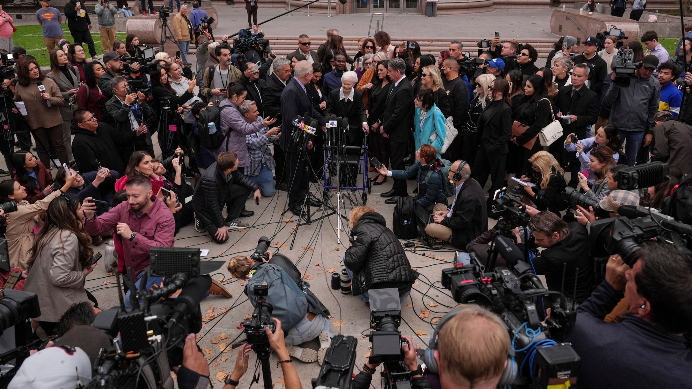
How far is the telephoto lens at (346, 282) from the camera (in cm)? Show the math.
Endpoints: (346, 268), (345, 294)
Physical size ≈ 28.8 cm
Size in the image = √((346 − 345)² + (294 − 268)²) = 26 px
Focal length ≈ 510 px
Depth = focal length × physical size / size in the image = 510 × 28.8 / 26 = 564.9 cm
